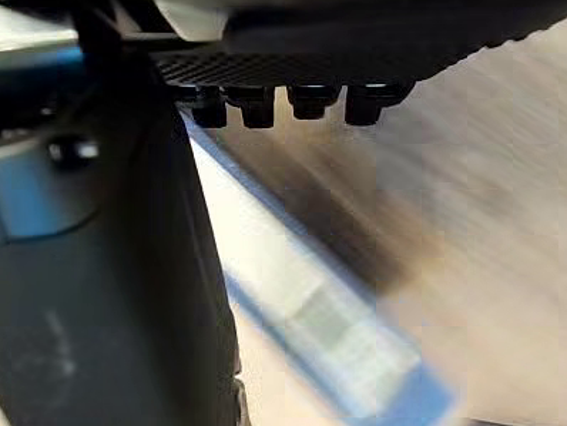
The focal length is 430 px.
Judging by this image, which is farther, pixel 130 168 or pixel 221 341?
pixel 221 341

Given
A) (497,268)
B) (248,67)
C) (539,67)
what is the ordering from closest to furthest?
(248,67) < (539,67) < (497,268)

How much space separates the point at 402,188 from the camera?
177mm

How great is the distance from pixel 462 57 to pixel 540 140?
7.6 cm

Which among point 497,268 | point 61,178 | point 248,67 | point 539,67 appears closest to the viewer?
point 61,178

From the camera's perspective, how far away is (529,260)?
6.26 inches

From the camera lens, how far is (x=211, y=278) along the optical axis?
0.243ft

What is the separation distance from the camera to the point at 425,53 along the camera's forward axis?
0.06 m

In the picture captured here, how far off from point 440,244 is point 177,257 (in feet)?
0.48

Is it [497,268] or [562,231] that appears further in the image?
[497,268]

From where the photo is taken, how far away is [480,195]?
0.509ft

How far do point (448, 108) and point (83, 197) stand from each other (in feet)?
0.41

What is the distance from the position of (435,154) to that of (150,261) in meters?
0.13

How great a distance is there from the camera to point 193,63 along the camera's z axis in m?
0.07

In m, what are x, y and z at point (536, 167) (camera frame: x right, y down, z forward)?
(0.078, -0.014, 0.132)

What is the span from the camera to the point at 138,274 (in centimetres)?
5.4

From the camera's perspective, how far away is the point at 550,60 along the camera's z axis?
0.359ft

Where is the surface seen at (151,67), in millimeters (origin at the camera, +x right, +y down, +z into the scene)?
(-18, -20, 60)

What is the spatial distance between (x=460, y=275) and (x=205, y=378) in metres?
0.15

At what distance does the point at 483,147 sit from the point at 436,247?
58 mm

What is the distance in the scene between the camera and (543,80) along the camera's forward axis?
113 millimetres

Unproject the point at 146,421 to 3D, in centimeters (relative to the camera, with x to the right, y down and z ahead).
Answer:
(-2.0, 3.0, 6.3)

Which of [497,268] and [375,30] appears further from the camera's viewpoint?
[497,268]
